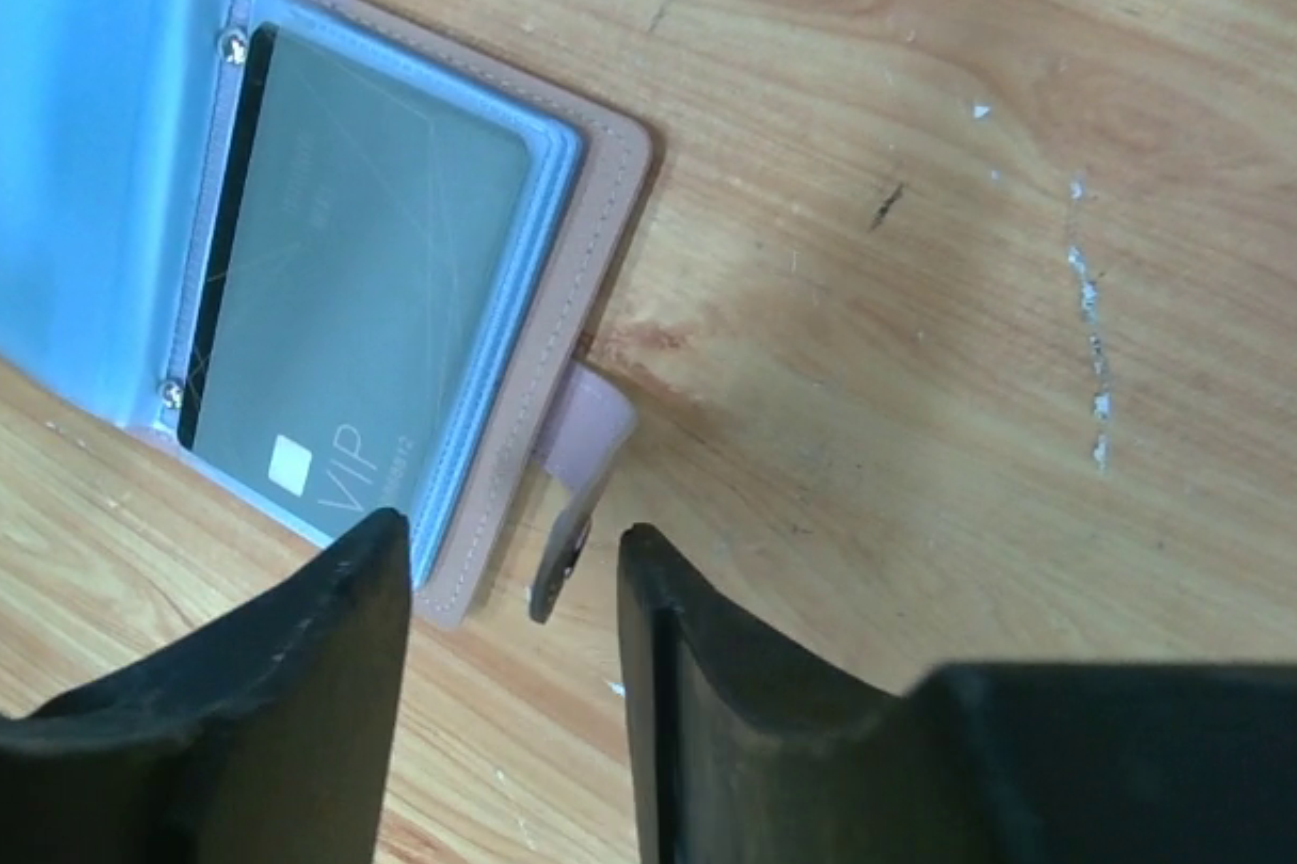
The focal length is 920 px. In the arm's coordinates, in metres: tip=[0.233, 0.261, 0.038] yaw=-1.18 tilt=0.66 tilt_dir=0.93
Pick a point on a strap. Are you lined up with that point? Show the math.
Strap: pixel (591, 421)
Going straight down, the gripper lands at: (562, 482)
Offset right in the picture: about 0.006 m
Offset up in the picture: about 0.013 m
Picture right, in the arm's axes = (cos(yaw), sin(yaw)) = (cos(-1.18), sin(-1.18)) = (0.381, -0.925)
Picture up, in the arm's axes = (-sin(yaw), cos(yaw)) = (0.925, 0.381)
Move = offset right * picture right + offset up * picture up = 0.006 * (0.381, -0.925) + 0.013 * (0.925, 0.381) = (0.014, -0.001) m
Target = tip + move = (0.233, 0.261) + (0.014, -0.001) = (0.247, 0.260) m
Distance to move = sqrt(0.014^2 + (-0.001)^2) = 0.014 m
Lined up (within 0.02 m)? 0.014 < 0.02, so yes
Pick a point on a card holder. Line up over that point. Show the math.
Card holder: pixel (271, 214)
Going straight down, the gripper lands at: (562, 482)
Offset right in the picture: about -0.051 m
Offset up in the picture: about 0.048 m
Picture right, in the arm's axes = (cos(yaw), sin(yaw)) = (cos(-1.18), sin(-1.18)) = (0.381, -0.925)
Picture up, in the arm's axes = (-sin(yaw), cos(yaw)) = (0.925, 0.381)
Move = offset right * picture right + offset up * picture up = -0.051 * (0.381, -0.925) + 0.048 * (0.925, 0.381) = (0.025, 0.065) m
Target = tip + move = (0.233, 0.261) + (0.025, 0.065) = (0.258, 0.326) m
Distance to move = sqrt(0.025^2 + 0.065^2) = 0.070 m
Lined up already (within 0.02 m)? 0.070 >= 0.02, so no
